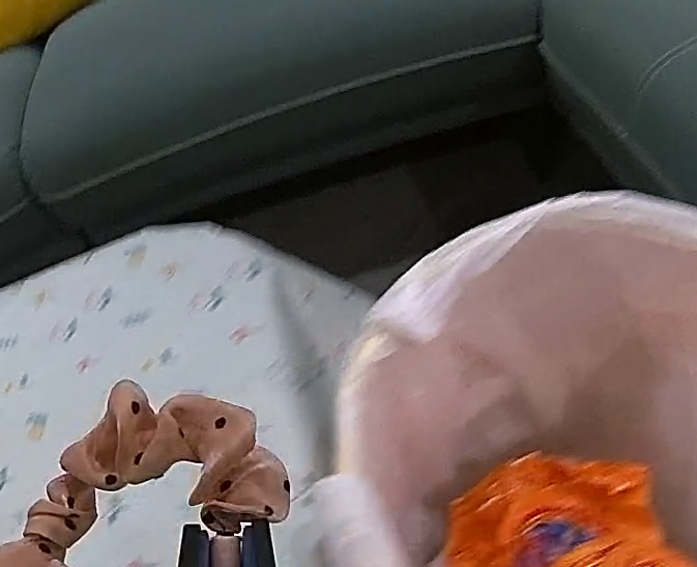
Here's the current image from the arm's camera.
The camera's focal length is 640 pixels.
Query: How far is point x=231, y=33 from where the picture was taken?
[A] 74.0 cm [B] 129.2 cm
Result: A
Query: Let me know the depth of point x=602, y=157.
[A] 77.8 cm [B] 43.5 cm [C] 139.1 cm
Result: A
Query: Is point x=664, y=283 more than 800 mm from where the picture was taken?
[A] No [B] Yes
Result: A
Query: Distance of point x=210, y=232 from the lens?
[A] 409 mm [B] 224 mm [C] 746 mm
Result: A
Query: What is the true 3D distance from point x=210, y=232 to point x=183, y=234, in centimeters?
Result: 2.0 cm.
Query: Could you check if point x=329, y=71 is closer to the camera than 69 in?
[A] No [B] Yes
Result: B
